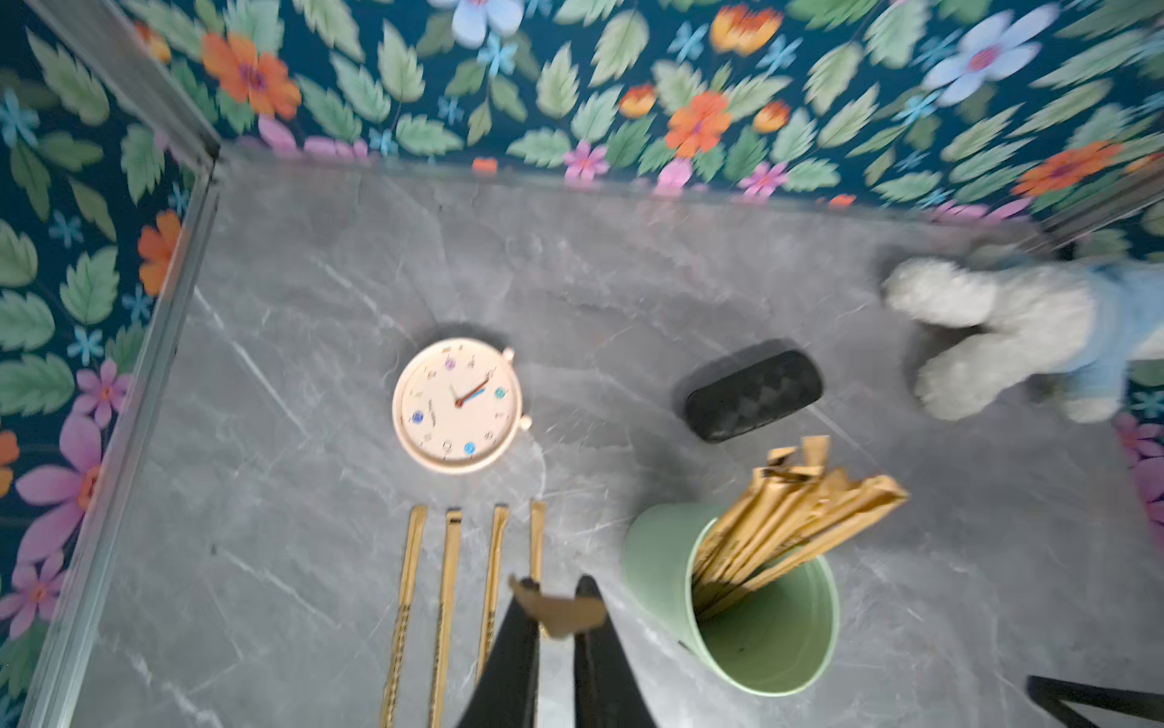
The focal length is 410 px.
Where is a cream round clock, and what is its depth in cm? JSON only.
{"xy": [458, 418], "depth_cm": 40.1}
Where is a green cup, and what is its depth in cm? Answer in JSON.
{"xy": [765, 645], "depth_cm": 29.6}
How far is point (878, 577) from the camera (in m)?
0.427
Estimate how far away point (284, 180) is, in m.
0.493
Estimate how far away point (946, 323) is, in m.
0.497
